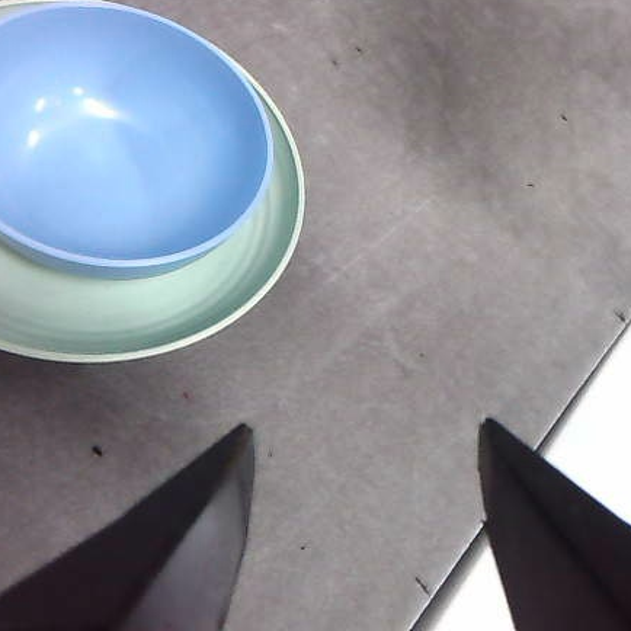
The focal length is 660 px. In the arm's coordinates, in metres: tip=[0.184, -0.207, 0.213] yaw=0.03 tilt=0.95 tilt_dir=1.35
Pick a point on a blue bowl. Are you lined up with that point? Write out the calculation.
Blue bowl: pixel (101, 135)
Spot straight below the gripper: (224, 580)
Offset right in the picture: about -0.088 m
Offset up in the picture: about 0.203 m
Picture right, in the arm's axes = (cos(yaw), sin(yaw)) = (cos(0.03), sin(0.03)) = (1.000, 0.030)
Picture up, in the arm's axes = (-sin(yaw), cos(yaw)) = (-0.030, 1.000)
Move = offset right * picture right + offset up * picture up = -0.088 * (1.000, 0.030) + 0.203 * (-0.030, 1.000) = (-0.094, 0.200) m
New position = tip + move = (0.184, -0.207) + (-0.094, 0.200) = (0.090, -0.007) m
Length of the move = sqrt((-0.094)^2 + 0.200^2) = 0.221 m
Lined up (within 0.02 m)? 0.221 >= 0.02, so no
